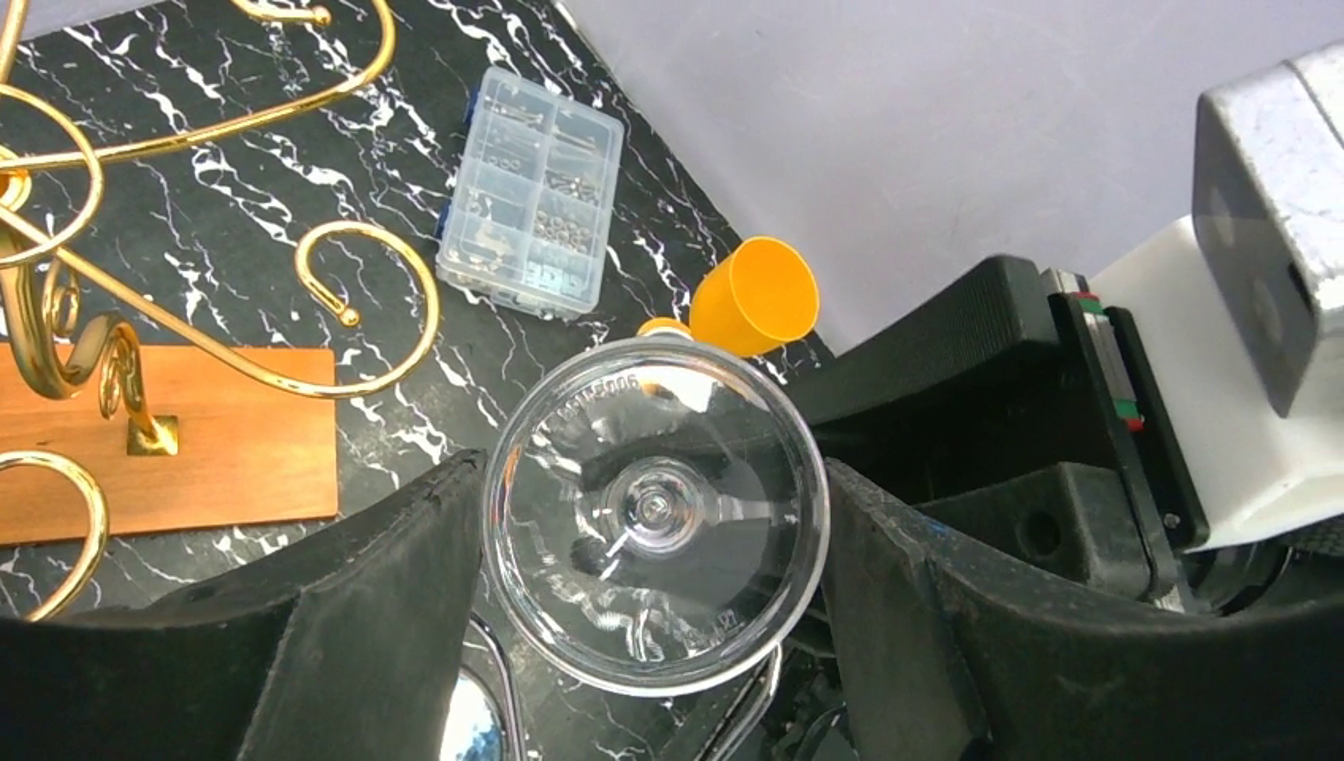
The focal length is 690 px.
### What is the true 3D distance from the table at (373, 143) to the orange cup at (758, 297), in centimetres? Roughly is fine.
35

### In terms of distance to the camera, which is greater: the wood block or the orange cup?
orange cup

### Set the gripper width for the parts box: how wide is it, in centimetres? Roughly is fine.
14

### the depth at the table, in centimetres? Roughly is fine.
57

